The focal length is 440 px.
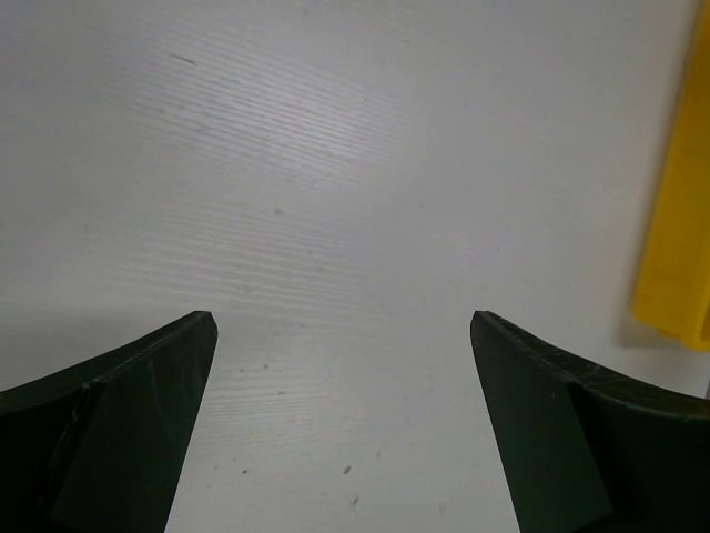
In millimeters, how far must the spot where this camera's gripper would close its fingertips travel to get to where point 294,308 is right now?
97

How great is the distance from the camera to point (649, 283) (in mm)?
420

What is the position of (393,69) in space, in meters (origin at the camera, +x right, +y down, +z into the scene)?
(0.020, -0.117, 0.249)

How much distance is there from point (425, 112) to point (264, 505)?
0.834 feet

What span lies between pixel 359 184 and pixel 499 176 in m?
0.115

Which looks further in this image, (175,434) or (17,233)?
(17,233)

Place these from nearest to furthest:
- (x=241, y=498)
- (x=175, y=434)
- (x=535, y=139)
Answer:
(x=175, y=434), (x=241, y=498), (x=535, y=139)

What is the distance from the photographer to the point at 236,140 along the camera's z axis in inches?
8.29

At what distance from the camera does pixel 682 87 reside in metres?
0.412

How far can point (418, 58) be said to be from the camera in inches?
10.09

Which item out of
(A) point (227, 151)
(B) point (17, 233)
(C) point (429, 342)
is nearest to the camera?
(B) point (17, 233)

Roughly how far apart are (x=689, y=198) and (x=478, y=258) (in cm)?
24.5

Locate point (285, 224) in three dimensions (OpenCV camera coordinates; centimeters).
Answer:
(-3.8, -2.5, 23.1)

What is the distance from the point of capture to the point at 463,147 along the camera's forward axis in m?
0.285

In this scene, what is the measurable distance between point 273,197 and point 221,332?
7.5 centimetres

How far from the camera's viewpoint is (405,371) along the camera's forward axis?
11.47 inches

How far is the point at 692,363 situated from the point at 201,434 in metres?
0.588

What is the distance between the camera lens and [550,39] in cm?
31.1

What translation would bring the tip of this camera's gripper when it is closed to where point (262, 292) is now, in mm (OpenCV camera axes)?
(-45, -6, 81)

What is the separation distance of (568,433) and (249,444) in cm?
19.9

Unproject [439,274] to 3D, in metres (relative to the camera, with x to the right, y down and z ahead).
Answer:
(0.055, 0.001, 0.293)

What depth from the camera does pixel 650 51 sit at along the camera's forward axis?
0.376 meters

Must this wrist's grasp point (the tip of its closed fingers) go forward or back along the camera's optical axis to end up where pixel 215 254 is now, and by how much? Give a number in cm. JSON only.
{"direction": "forward", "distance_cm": 6.5}

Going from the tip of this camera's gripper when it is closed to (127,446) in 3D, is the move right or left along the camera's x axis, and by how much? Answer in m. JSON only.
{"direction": "left", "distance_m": 0.045}

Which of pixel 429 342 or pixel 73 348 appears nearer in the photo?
pixel 73 348

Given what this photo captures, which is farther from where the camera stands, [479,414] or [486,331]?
[479,414]

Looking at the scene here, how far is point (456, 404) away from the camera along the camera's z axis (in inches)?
12.73
